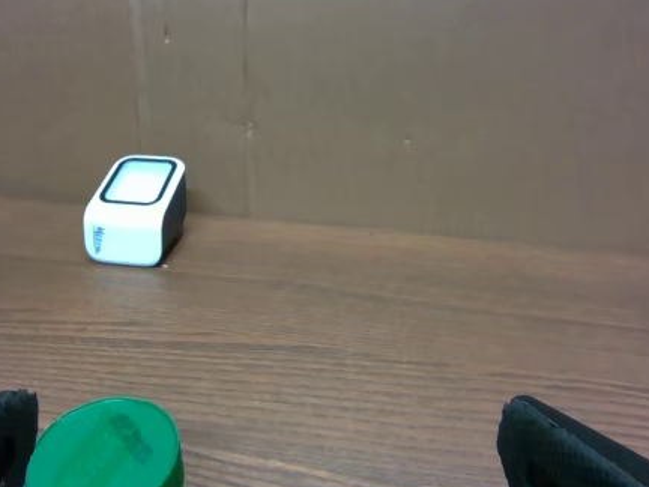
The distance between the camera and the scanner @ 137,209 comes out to 51 centimetres.
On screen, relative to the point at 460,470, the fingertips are higher.
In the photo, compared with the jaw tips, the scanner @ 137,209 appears higher.
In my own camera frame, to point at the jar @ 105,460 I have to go down.
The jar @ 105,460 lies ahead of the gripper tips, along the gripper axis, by 8 centimetres.
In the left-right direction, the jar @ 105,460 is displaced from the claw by 7 centimetres left.
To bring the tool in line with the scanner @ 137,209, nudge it left.
